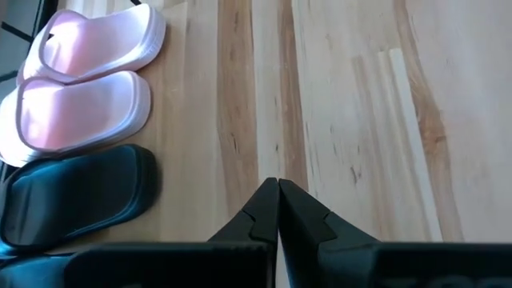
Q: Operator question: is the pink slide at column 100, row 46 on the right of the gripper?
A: no
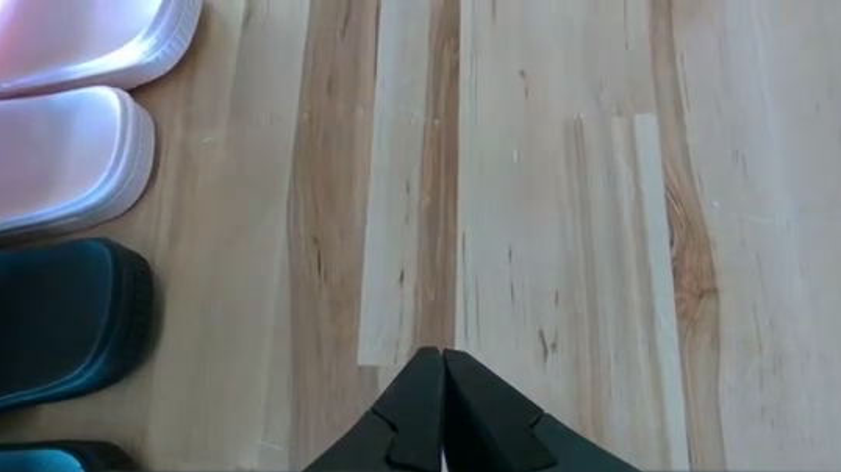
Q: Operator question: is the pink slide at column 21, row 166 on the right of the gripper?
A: no
